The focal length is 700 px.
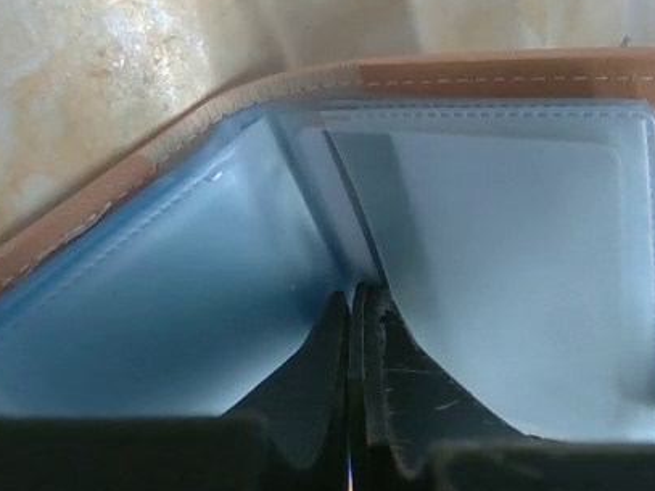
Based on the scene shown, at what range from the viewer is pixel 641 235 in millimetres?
104

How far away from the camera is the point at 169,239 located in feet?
0.395

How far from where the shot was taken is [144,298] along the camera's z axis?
0.122 meters

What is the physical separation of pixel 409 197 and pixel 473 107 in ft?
0.079

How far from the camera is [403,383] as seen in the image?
97mm

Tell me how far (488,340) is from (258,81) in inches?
2.65

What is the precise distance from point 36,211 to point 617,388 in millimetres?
107

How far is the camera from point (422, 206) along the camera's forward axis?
0.123 m

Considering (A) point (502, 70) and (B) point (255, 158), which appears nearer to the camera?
(A) point (502, 70)

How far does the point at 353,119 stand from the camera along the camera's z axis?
0.376 feet

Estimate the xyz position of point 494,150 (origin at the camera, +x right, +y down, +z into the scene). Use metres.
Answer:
(0.026, -0.015, 0.106)

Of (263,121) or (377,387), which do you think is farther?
(263,121)

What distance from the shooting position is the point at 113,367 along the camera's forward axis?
0.123 meters

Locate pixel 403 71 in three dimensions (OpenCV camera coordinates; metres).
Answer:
(0.012, -0.028, 0.109)

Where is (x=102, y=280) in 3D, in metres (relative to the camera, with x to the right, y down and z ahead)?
(-0.037, 0.006, 0.116)

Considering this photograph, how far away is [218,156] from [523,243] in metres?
0.054

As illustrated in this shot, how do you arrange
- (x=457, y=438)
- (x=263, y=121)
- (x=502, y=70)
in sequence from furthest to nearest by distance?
(x=263, y=121), (x=502, y=70), (x=457, y=438)

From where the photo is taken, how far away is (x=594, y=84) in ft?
0.307

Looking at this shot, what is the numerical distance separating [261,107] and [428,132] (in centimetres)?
3.1

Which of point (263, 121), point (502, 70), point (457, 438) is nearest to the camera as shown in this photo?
point (457, 438)

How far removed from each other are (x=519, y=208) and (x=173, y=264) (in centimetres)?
6.0

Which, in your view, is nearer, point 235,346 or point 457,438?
point 457,438

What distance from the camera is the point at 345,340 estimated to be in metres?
0.117
